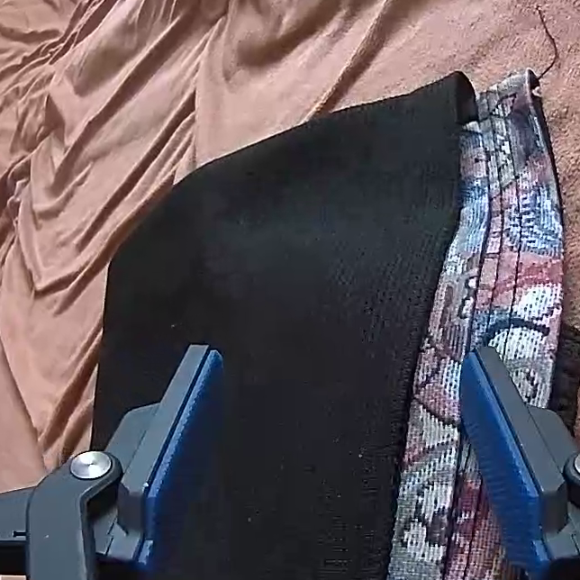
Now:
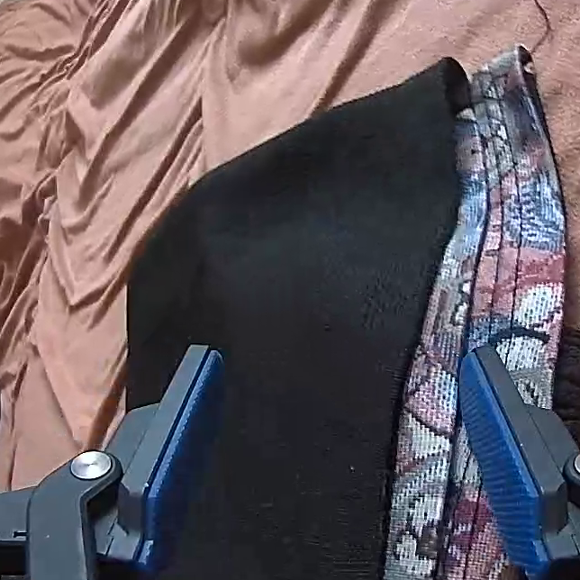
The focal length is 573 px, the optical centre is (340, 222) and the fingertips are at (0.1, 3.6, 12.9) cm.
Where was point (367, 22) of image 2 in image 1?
[375, 33]
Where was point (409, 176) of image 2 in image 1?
[413, 181]
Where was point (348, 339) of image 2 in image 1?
[351, 332]
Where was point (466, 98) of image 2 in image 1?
[473, 113]
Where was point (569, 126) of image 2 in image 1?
[572, 149]
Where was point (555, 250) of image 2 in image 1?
[553, 255]
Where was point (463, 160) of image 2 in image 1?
[466, 167]
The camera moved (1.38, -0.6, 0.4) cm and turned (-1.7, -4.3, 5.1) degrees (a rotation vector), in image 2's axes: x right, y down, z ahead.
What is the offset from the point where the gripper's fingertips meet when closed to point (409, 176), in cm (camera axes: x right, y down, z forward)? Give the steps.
Same point in image 1: (413, 181)
Lens distortion: small
Corrected for the turn = (413, 181) rotated by (1.7, 4.3, -5.1) degrees = (453, 155)
Parallax in x = 453 - 409 = 44 px
Pixels from centre = 453 - 340 = 113 px
Depth = (focal length × move right - pixels from centre × move ahead) / parallax = (573 × 1.38 - 113 × 0.4) / 44 = (790.74 - 45.2) / 44 = 745.54 / 44 = 16.9 cm
Right of the camera = (x - centre x) × depth / focal length = (409 - 340) × 16.9 / 573 = 2.0 cm
Down from the camera = (y - centre y) × depth / focal length = (176 - 222) × 16.9 / 573 = -1.4 cm
From the fingertips = (right, down, depth) - fingertips = (2.0, -1.4, 16.9) - (0.1, 3.6, 12.9) = (1.9, -5.0, 4.0) cm
If I closed now, would that point be between the fingertips? no
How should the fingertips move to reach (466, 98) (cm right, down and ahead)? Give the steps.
Same point in image 1: (473, 113)
Lens distortion: small
Corrected for the turn = (473, 113) rotated by (1.7, 4.3, -5.1) degrees = (509, 79)
Parallax in x = 509 - 466 = 43 px
Pixels from centre = 509 - 340 = 169 px
Depth = (focal length × move right - pixels from centre × move ahead) / parallax = (573 × 1.38 - 169 × 0.4) / 43 = (790.74 - 67.6) / 43 = 723.14 / 43 = 16.8 cm
Right of the camera ≈ 3.8 cm
Down from the camera ≈ -3.8 cm
From the fingertips = (right, down, depth) - fingertips = (3.8, -3.8, 16.8) - (0.1, 3.6, 12.9) = (3.7, -7.4, 3.9) cm
If I closed now, would that point be between the fingertips? no
